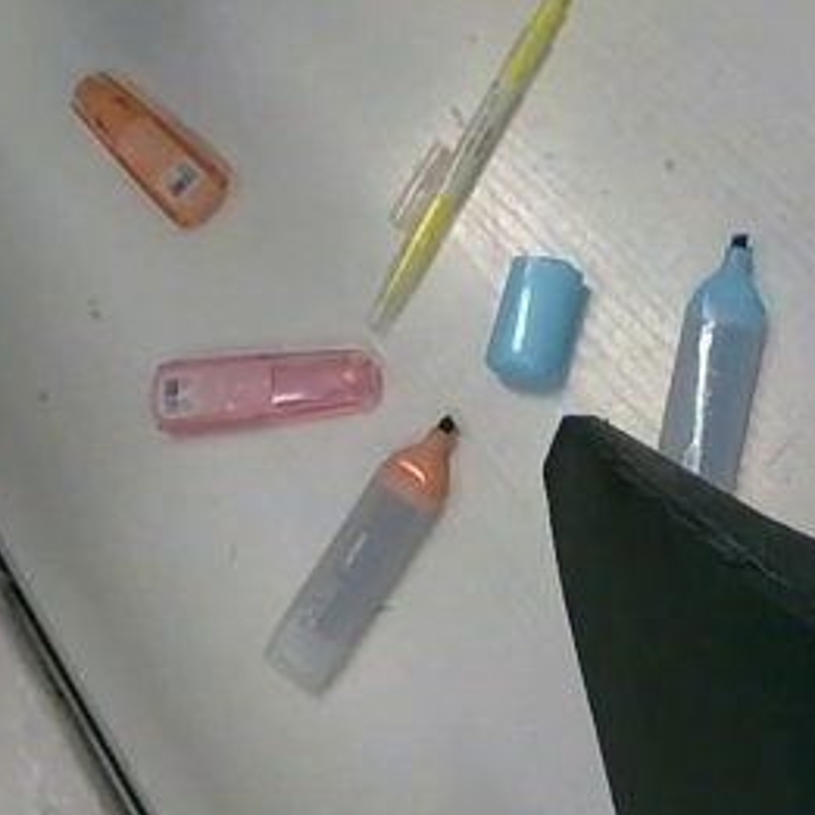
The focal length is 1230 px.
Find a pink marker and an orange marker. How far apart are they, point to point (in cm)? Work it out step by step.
Pink marker: at (207, 395), depth ≈ 44.7 cm
Orange marker: at (388, 526), depth ≈ 41.6 cm
Offset in the image plane ≈ 7.5 cm
Depth offset = 44.7 - 41.6 = 3.1 cm
Straight-line distance = √(offset in the image plane² + depth offset²) = √(7.5² + 3.1²) = 8.1 cm
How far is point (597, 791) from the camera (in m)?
0.37
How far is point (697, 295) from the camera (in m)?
0.39
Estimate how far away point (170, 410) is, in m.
0.45
